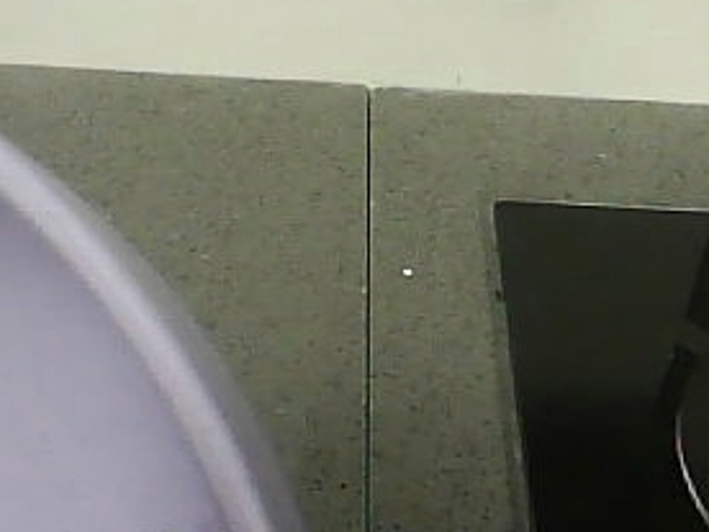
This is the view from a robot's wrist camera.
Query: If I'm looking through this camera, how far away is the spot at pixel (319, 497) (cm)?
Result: about 47.1 cm
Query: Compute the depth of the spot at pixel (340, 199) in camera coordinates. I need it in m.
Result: about 0.615 m
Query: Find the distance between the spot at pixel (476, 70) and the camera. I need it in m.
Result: about 0.692 m
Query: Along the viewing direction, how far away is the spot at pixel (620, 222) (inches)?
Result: about 24.0 in
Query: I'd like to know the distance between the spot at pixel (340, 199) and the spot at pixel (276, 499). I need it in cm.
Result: about 52.0 cm
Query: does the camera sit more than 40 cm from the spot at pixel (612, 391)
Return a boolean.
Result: true
